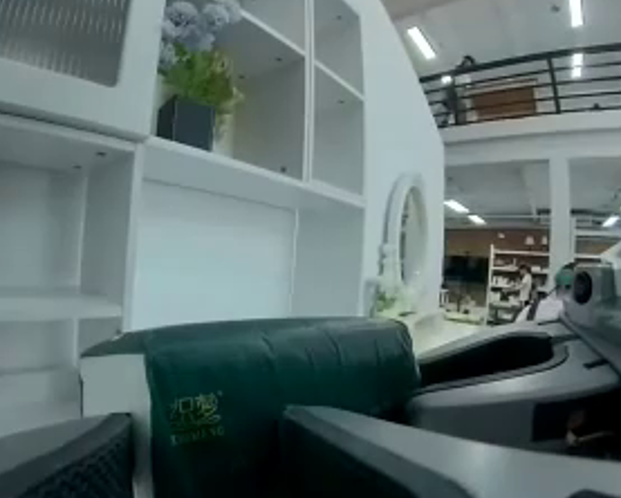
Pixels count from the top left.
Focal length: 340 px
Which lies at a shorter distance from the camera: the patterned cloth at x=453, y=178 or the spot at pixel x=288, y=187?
This photo doesn't show any patterned cloth.
Is the spot at pixel x=162, y=463 or is the pack at x=267, y=402 the farther one from the camera?
the pack at x=267, y=402
